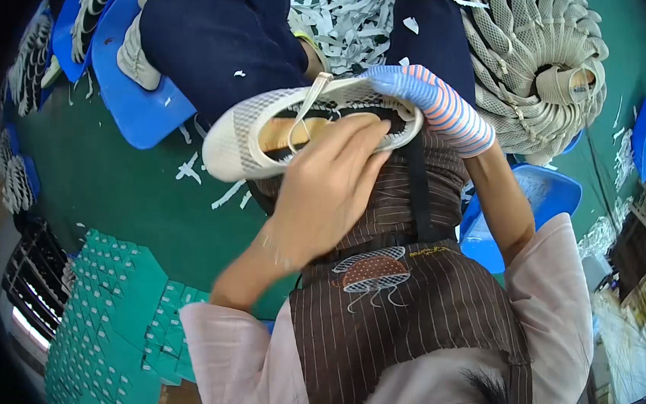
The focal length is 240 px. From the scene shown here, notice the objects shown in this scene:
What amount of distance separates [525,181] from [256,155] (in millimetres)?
989

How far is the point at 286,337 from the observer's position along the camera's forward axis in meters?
0.196

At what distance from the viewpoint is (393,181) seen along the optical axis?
0.302 metres

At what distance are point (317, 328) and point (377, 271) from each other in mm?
88

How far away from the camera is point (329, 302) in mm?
214

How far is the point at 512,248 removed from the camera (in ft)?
0.838

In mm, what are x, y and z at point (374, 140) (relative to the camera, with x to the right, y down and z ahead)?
(40, -47, 174)

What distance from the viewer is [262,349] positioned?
0.200 meters

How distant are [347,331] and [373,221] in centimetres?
14.6

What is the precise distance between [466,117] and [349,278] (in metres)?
0.196

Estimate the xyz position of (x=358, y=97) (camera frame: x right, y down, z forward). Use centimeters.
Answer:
(3.5, -11.0, 22.7)

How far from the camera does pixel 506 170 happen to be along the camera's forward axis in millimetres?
198

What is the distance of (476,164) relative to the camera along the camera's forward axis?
0.218m

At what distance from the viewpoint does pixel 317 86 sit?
195 millimetres

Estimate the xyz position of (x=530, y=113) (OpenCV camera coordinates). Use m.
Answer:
(0.427, -0.187, 0.316)

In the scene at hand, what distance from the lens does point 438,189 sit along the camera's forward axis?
12.54 inches
